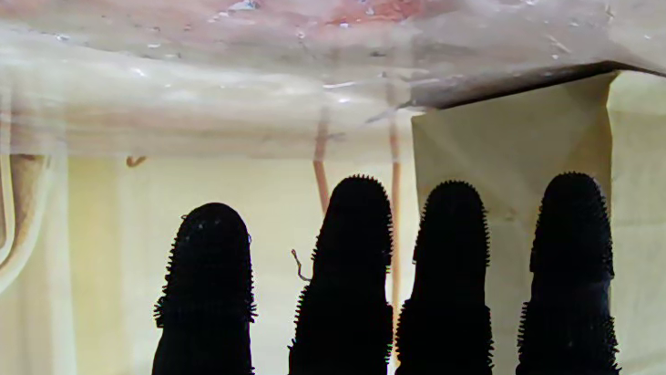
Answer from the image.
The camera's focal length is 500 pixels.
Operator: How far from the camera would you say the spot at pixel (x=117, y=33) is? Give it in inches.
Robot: 5.4
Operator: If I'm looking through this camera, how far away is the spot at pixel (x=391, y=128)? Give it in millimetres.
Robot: 300
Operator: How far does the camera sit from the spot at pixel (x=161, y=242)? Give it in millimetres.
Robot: 496
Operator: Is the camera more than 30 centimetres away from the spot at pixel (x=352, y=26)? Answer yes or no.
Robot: no
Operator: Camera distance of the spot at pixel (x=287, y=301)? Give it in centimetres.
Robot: 53.5
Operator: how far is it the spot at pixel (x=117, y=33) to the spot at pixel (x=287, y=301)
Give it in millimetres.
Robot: 428
